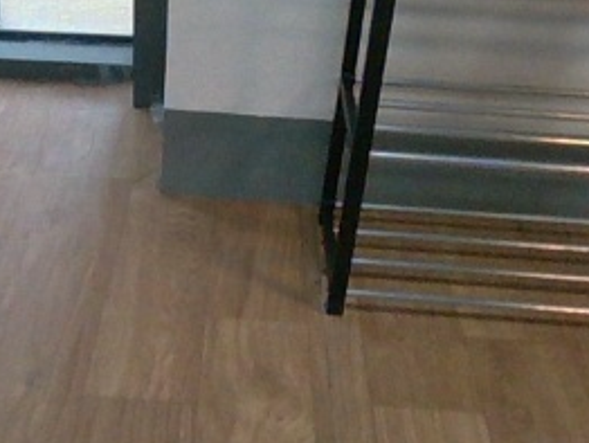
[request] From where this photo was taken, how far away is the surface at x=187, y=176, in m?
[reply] approximately 1.171 meters
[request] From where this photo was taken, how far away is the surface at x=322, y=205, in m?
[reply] approximately 1.119 meters
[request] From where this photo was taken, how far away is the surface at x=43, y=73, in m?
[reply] approximately 1.454 meters
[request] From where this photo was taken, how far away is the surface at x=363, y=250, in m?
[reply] approximately 1.068 meters
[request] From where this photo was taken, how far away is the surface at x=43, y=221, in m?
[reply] approximately 1.047 meters
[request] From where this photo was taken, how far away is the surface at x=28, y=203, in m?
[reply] approximately 1.081 meters
